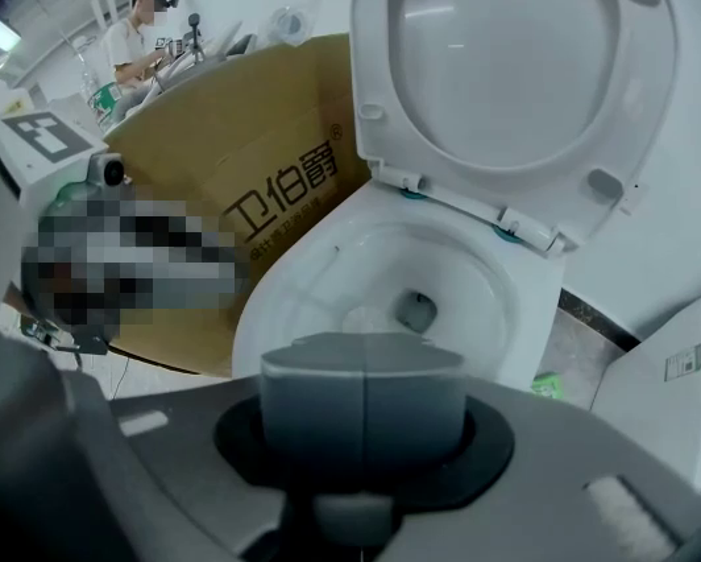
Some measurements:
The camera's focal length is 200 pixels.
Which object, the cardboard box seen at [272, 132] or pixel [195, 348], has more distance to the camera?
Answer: pixel [195, 348]
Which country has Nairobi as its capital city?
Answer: Nairobi is the capital city of Kenya.
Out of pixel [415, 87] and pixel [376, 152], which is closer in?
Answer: pixel [415, 87]
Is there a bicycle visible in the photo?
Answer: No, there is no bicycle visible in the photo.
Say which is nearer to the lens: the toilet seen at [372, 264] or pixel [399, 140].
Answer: pixel [399, 140]
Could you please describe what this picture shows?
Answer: The picture shows a white toilet with its lid raised next to brown cardboard printed with Chinese characters, with grey gripper equipment in the foreground and a person in a white top in the background.
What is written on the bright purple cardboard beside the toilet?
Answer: The cardboard beside the toilet is brown rather than purple, and it bears dark Chinese characters.
